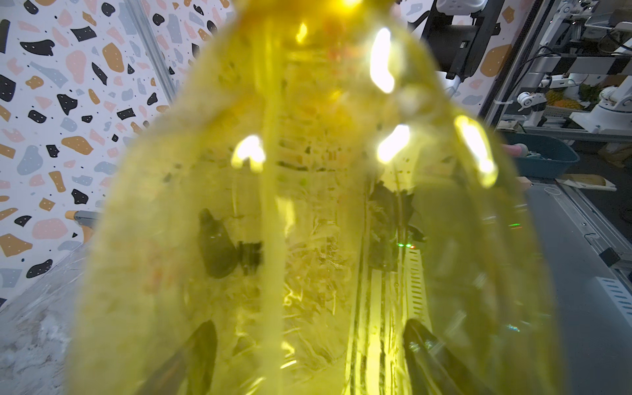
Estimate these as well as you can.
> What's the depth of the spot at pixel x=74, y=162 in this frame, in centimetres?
58.9
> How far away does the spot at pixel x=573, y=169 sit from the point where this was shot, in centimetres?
72.7
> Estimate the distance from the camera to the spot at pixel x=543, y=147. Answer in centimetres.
77.6
